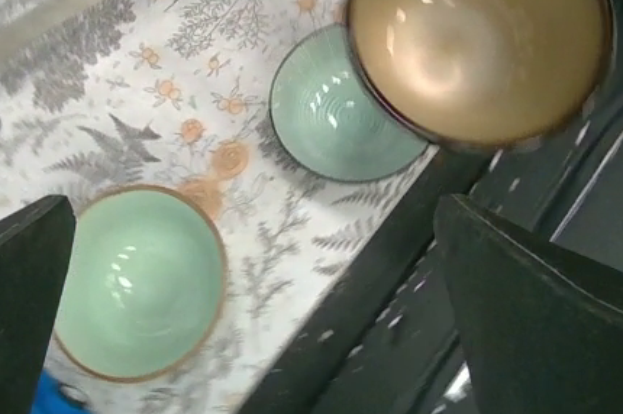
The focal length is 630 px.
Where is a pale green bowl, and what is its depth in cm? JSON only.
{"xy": [142, 301], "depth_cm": 44.0}
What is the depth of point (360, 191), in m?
0.440
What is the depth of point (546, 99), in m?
0.258
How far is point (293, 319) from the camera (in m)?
0.419
